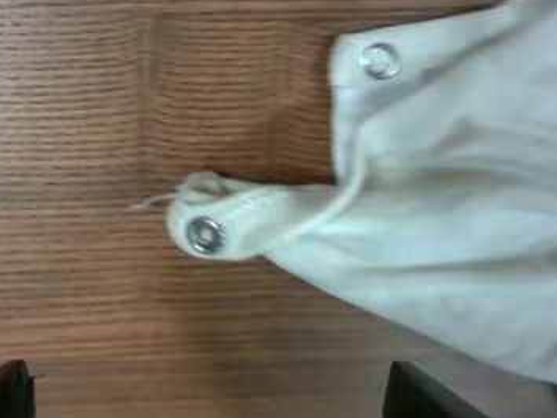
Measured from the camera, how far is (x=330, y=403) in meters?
0.176

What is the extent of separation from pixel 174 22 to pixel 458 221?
99mm

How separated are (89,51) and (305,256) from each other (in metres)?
0.083

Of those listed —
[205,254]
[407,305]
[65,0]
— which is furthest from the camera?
[407,305]

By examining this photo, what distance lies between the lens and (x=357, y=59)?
0.143 metres

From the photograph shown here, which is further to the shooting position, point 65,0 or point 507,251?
point 507,251

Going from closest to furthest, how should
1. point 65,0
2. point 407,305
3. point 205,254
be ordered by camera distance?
point 65,0, point 205,254, point 407,305

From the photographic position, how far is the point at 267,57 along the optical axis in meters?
0.138

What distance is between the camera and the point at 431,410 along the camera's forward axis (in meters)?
0.080

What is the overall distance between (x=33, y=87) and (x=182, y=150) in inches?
1.68

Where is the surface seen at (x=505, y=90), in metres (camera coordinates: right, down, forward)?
(0.064, -0.034, 0.155)

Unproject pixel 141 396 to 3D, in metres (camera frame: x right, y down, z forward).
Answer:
(-0.044, 0.061, 0.161)

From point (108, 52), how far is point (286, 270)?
8.0cm

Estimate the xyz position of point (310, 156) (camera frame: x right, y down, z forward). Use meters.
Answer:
(0.009, -0.015, 0.149)

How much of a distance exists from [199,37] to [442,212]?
0.086 metres

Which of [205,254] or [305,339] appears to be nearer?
[205,254]

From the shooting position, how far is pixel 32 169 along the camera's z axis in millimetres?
133

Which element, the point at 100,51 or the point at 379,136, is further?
the point at 379,136

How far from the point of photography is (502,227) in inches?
6.44

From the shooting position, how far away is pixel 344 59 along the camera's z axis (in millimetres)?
142

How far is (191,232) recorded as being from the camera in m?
0.143

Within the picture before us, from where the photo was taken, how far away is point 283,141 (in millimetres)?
146

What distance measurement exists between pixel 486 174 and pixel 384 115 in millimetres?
37
